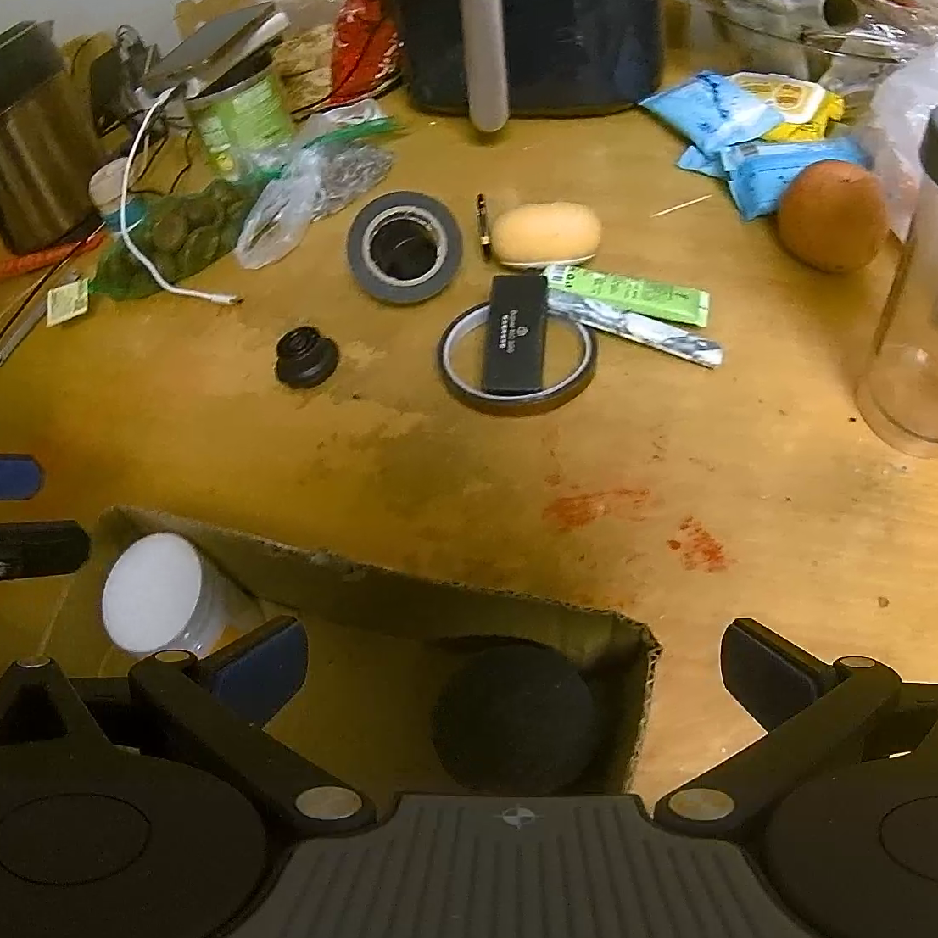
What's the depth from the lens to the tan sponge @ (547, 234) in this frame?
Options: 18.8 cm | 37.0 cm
37.0 cm

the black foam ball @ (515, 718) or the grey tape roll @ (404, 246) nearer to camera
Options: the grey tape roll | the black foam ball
the black foam ball

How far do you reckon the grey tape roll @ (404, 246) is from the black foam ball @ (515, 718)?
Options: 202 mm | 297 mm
297 mm

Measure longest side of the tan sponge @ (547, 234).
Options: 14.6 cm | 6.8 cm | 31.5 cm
6.8 cm

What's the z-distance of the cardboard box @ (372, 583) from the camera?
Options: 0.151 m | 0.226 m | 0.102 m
0.226 m

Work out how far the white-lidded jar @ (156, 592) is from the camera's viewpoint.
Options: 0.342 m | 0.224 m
0.224 m

